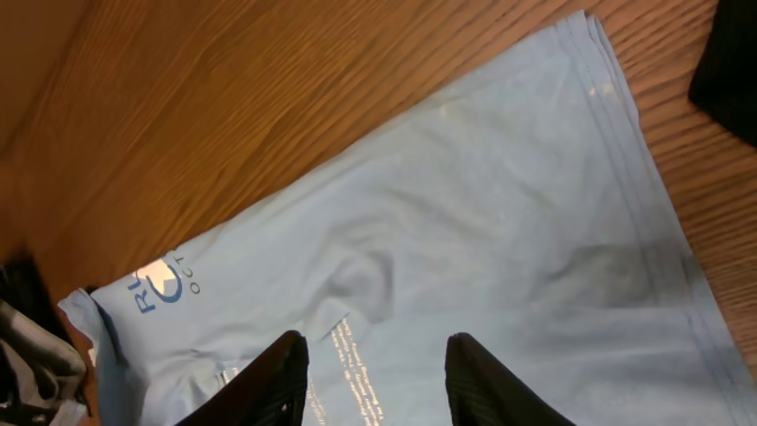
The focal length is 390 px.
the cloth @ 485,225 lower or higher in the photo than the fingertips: Higher.
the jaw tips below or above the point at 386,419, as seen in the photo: Above.
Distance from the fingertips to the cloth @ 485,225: 188 millimetres.
